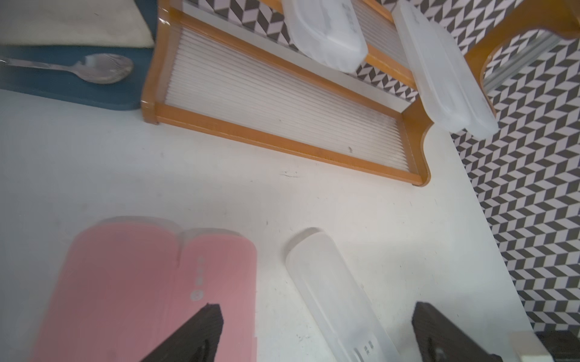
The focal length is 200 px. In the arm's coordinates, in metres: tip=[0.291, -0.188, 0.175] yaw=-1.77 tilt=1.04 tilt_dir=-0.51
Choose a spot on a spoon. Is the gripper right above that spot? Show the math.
Spoon: at (103, 68)
Where the gripper would land: (238, 308)
Gap right in the image ≈ -0.184 m
Gap up in the image ≈ 0.219 m
Image right, in the arm's axes = (cos(yaw), sin(yaw)) = (cos(-1.77), sin(-1.77)) = (-0.198, -0.980)
Image up, in the arm's axes = (-sin(yaw), cos(yaw)) = (0.980, -0.198)
Move = gap right × image right + gap up × image up = -0.184 × (-0.198, -0.980) + 0.219 × (0.980, -0.198) = (0.251, 0.137) m
Goal = tip + move = (0.291, -0.188) + (0.251, 0.137) = (0.542, -0.051) m
Length of the move = √(0.251² + 0.137²) = 0.286 m
Lined up (within 0.02 m)? 0.286 ≥ 0.02, so no
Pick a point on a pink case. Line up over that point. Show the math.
Pink case: at (131, 288)
Where the gripper would land: (238, 308)
Gap right in the image ≈ -0.097 m
Gap up in the image ≈ 0.015 m
Image right, in the arm's axes = (cos(yaw), sin(yaw)) = (cos(-1.77), sin(-1.77)) = (-0.198, -0.980)
Image up, in the arm's axes = (-sin(yaw), cos(yaw)) = (0.980, -0.198)
Move = gap right × image right + gap up × image up = -0.097 × (-0.198, -0.980) + 0.015 × (0.980, -0.198) = (0.034, 0.092) m
Goal = tip + move = (0.291, -0.188) + (0.034, 0.092) = (0.325, -0.096) m
Length of the move = √(0.034² + 0.092²) = 0.098 m
Lined up already (within 0.02 m)? 0.098 ≥ 0.02, so no
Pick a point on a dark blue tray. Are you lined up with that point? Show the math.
Dark blue tray: at (71, 93)
Where the gripper would land: (238, 308)
Gap right in the image ≈ -0.201 m
Gap up in the image ≈ 0.187 m
Image right, in the arm's axes = (cos(yaw), sin(yaw)) = (cos(-1.77), sin(-1.77)) = (-0.198, -0.980)
Image up, in the arm's axes = (-sin(yaw), cos(yaw)) = (0.980, -0.198)
Move = gap right × image right + gap up × image up = -0.201 × (-0.198, -0.980) + 0.187 × (0.980, -0.198) = (0.223, 0.160) m
Goal = tip + move = (0.291, -0.188) + (0.223, 0.160) = (0.514, -0.028) m
Length of the move = √(0.223² + 0.160²) = 0.274 m
Lined up (within 0.02 m)? 0.274 ≥ 0.02, so no
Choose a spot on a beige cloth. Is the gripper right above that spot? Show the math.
Beige cloth: at (101, 23)
Where the gripper would land: (238, 308)
Gap right in the image ≈ -0.206 m
Gap up in the image ≈ 0.280 m
Image right, in the arm's axes = (cos(yaw), sin(yaw)) = (cos(-1.77), sin(-1.77)) = (-0.198, -0.980)
Image up, in the arm's axes = (-sin(yaw), cos(yaw)) = (0.980, -0.198)
Move = gap right × image right + gap up × image up = -0.206 × (-0.198, -0.980) + 0.280 × (0.980, -0.198) = (0.315, 0.146) m
Goal = tip + move = (0.291, -0.188) + (0.315, 0.146) = (0.606, -0.042) m
Length of the move = √(0.315² + 0.146²) = 0.347 m
Lined up (within 0.02 m)? 0.347 ≥ 0.02, so no
